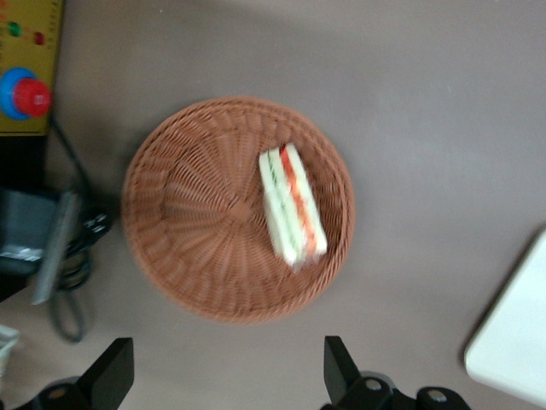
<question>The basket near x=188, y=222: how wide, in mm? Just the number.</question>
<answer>290</answer>
